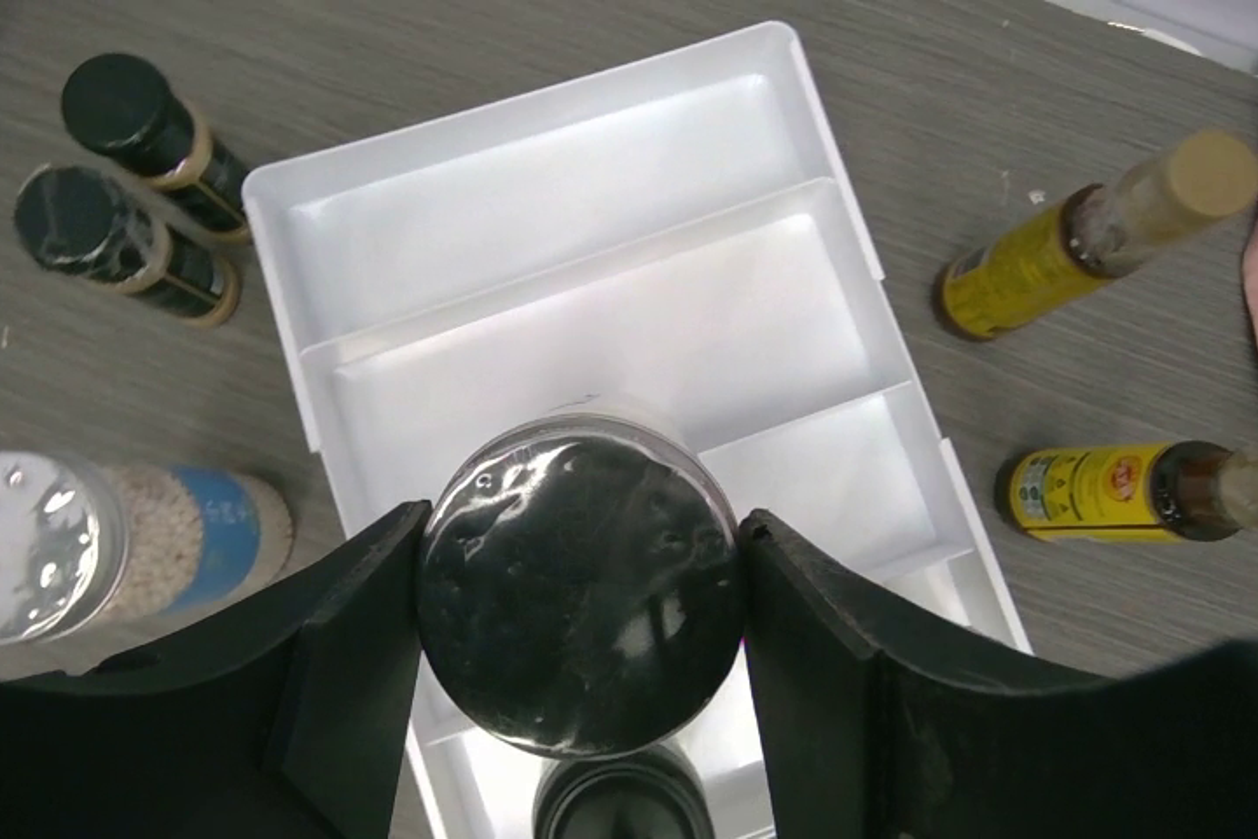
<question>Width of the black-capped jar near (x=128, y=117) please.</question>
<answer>3.3 centimeters</answer>
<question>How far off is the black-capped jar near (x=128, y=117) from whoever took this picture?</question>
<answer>27.8 centimeters</answer>
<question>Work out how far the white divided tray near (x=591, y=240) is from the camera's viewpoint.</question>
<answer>38.1 centimeters</answer>
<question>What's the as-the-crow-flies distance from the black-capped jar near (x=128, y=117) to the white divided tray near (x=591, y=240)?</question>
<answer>20.1 centimeters</answer>
